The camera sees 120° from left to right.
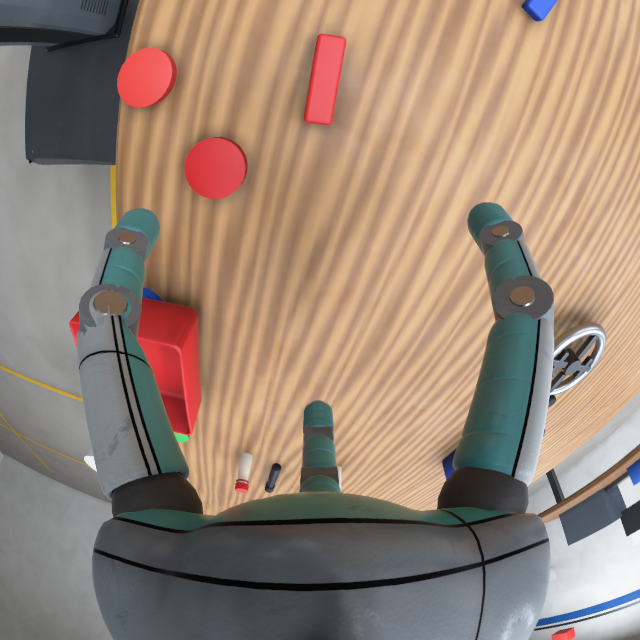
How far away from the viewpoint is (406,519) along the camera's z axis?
0.03 m

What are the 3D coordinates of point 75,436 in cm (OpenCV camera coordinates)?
(-230.3, 109.7, 206.9)

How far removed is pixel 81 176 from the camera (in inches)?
31.50

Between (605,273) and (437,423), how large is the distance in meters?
0.30

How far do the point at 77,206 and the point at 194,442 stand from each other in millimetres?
1087

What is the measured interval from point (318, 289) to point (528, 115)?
22.5 centimetres

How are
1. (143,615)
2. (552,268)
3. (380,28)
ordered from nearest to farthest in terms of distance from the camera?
(143,615) → (380,28) → (552,268)

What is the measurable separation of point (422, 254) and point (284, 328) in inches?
5.42

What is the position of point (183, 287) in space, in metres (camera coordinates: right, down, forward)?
(-0.119, -0.028, 0.247)

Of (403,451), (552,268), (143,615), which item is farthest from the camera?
(403,451)

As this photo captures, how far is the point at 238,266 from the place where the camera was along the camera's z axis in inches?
9.30

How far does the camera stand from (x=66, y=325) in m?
1.24

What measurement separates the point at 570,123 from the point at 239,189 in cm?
27.2

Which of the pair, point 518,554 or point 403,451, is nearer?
point 518,554

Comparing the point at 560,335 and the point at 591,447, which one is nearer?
the point at 560,335

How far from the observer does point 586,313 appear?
272 millimetres

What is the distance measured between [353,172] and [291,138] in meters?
0.05

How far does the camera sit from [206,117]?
16.3cm

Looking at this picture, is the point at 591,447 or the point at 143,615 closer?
the point at 143,615

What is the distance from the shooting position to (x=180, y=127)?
0.541ft

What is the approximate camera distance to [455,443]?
0.44 m

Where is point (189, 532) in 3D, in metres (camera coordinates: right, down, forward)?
(-0.018, 0.029, 0.032)

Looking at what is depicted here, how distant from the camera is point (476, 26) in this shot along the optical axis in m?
0.12
